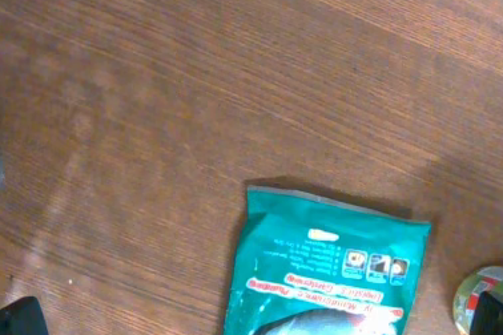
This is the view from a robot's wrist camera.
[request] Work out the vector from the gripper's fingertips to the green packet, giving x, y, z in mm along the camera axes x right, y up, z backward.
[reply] (50, -30, -216)
